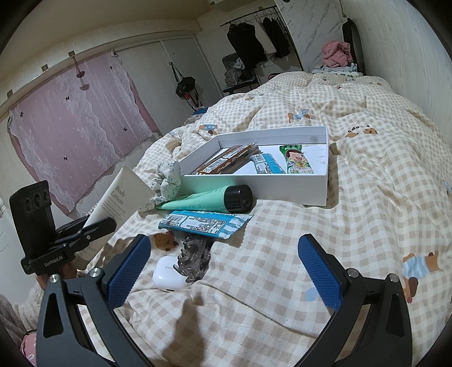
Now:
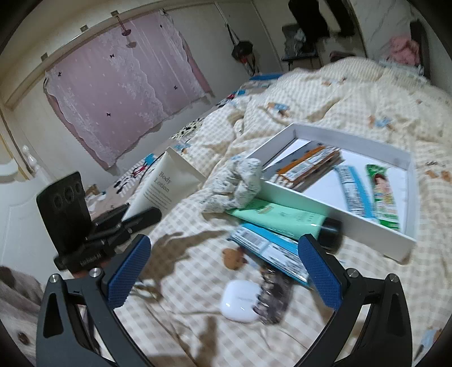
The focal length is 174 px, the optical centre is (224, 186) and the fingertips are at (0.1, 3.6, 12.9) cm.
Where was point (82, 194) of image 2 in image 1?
[48, 202]
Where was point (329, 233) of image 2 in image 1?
[233, 194]
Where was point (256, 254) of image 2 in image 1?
[178, 229]
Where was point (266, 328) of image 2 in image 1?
[192, 288]
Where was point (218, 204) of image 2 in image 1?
[149, 200]
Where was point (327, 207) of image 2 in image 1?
[234, 177]
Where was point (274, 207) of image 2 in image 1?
[194, 195]
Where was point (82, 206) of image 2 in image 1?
[48, 214]
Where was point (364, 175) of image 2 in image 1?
[280, 157]
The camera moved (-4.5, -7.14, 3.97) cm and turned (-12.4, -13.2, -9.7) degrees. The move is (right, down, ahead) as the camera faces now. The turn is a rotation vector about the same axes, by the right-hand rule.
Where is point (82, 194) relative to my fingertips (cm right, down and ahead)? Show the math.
Match in image 1: (48, 202)
Lens distortion: too large to triangulate
Depth ≈ 19.1 cm
Right of the camera ≈ -20.9 cm
Down from the camera ≈ 1.1 cm
From the fingertips = (right, down, depth) − fingertips = (-20.9, 1.1, 19.1) − (0.1, 3.6, 12.9) = (-21.0, -2.5, 6.2) cm
Would closing now pinch that exact spot? no
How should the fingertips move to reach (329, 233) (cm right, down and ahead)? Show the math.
Match in image 1: (233, 194)
Lens distortion: too large to triangulate
Depth ≈ 14.0 cm
Right of the camera ≈ 10.0 cm
Down from the camera ≈ 4.4 cm
From the fingertips = (right, down, depth) − fingertips = (10.0, 4.4, 14.0) − (0.1, 3.6, 12.9) = (9.9, 0.8, 1.1) cm
Would closing now pinch that exact spot? no
